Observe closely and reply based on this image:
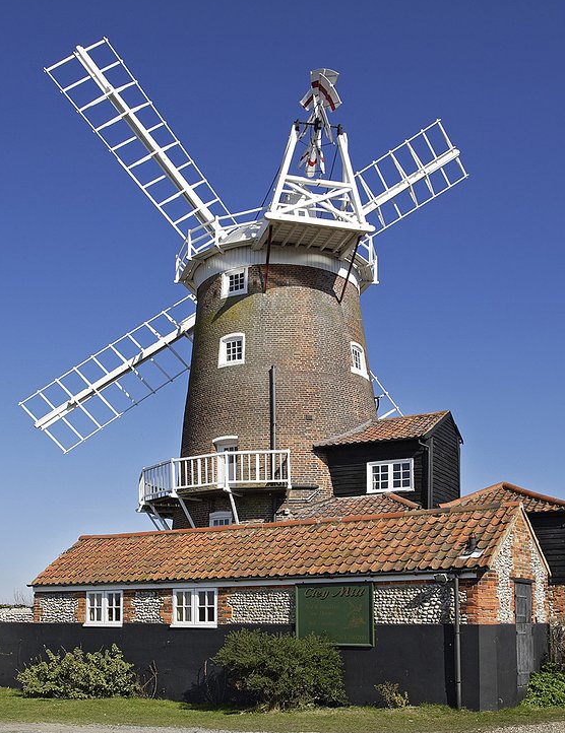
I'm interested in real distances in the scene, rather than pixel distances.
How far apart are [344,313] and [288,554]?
12.6 meters

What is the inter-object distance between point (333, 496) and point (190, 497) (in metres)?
4.59

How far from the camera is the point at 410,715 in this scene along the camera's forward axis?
750 inches

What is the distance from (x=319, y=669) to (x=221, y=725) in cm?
250

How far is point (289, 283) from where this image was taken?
32.6 meters

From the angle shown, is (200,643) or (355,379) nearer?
(200,643)

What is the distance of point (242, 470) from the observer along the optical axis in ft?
100

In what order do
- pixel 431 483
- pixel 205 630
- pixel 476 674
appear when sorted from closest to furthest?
pixel 476 674 → pixel 205 630 → pixel 431 483

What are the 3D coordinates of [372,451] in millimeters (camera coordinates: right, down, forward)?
(2753, 2594, 30535)

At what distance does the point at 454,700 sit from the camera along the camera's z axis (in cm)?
1949

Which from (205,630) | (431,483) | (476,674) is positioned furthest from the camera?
(431,483)

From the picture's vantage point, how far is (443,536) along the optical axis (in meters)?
21.3

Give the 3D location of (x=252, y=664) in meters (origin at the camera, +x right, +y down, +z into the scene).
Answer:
(-0.60, 5.96, 20.09)

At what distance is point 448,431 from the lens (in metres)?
31.6

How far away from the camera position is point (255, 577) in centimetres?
2261

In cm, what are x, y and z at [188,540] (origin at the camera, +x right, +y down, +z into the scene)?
(-244, 452, 2598)

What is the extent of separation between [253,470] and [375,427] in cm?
420

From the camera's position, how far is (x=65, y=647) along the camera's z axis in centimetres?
2581

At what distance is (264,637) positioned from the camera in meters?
21.1

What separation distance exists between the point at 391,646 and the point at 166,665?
6032 mm

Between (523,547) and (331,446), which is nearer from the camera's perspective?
(523,547)

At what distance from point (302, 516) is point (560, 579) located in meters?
7.61

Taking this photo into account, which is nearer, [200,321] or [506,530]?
[506,530]
